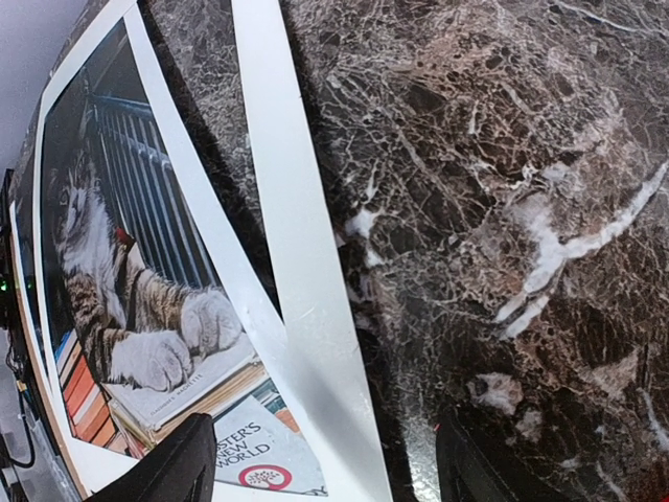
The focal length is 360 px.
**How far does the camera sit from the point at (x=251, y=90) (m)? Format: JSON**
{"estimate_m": 0.13}

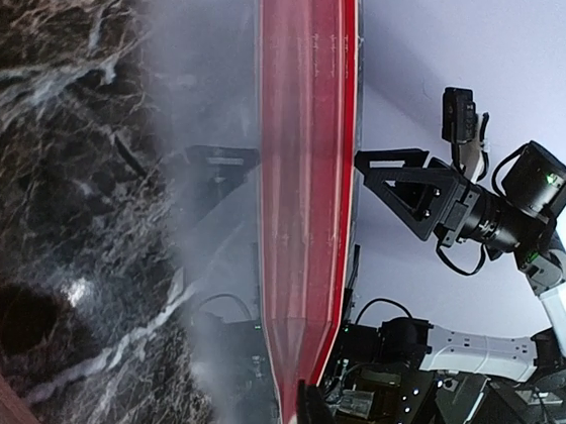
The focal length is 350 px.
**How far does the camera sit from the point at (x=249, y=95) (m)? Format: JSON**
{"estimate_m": 0.15}

